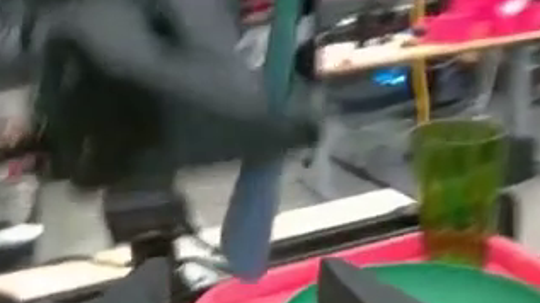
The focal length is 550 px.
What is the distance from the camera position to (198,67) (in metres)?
0.149

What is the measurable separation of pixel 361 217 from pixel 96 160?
59.4 centimetres

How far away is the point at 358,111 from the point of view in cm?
327.9

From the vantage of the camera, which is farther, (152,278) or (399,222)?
(399,222)

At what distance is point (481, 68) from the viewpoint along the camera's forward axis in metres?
3.483

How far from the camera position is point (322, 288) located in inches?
4.07

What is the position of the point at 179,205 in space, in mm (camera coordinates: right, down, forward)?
(-96, 56, 566)

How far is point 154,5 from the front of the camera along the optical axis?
17.6cm

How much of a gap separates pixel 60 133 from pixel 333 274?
0.102m

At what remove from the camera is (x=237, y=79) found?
143 mm

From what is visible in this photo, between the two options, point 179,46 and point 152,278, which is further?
point 179,46

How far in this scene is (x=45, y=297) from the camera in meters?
0.578

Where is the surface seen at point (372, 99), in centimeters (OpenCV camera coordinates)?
(56.5, -29.2, 329.2)

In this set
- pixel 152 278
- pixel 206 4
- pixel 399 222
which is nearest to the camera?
pixel 152 278

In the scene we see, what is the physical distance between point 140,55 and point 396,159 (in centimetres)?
319.6

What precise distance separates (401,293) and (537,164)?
10.831ft

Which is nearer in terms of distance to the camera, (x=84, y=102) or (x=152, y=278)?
(x=152, y=278)

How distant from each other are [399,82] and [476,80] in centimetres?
59.1

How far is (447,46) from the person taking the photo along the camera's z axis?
2.588 meters

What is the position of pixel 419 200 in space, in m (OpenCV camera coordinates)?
(0.149, 0.050, 0.586)

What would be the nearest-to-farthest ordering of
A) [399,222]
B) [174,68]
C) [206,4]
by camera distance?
[174,68], [206,4], [399,222]

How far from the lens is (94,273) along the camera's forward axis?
0.632 metres
